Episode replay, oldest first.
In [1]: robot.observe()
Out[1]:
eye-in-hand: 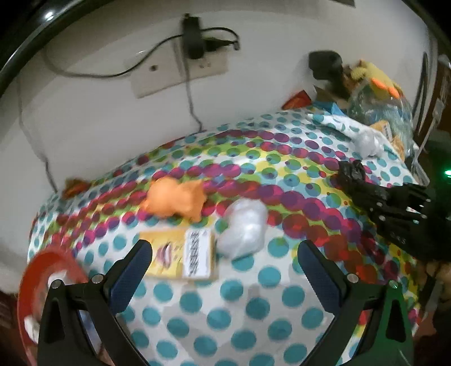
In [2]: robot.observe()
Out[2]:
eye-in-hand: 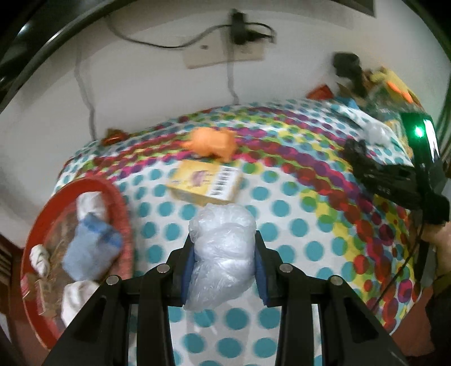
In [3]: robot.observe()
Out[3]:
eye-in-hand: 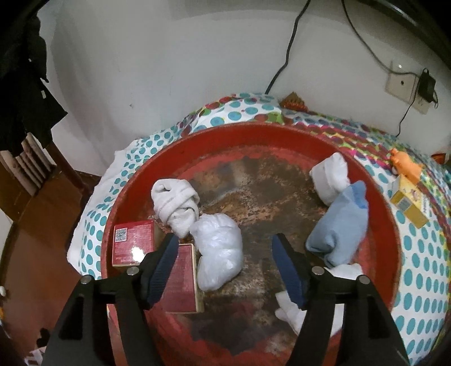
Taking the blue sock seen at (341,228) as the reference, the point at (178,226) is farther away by 4.9 centimetres.
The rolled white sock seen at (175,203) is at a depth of 17.3 centimetres.
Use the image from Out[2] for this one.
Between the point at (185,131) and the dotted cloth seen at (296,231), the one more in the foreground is the dotted cloth seen at (296,231).
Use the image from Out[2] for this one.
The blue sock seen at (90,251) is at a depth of 15.4 centimetres.
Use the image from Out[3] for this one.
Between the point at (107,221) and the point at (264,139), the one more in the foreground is the point at (107,221).
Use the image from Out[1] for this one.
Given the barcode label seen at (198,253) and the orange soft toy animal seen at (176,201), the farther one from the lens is the orange soft toy animal.
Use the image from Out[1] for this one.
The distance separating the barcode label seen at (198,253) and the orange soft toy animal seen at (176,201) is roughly 6.6 centimetres.
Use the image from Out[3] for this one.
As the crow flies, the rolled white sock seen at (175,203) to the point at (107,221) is 8.0 centimetres.
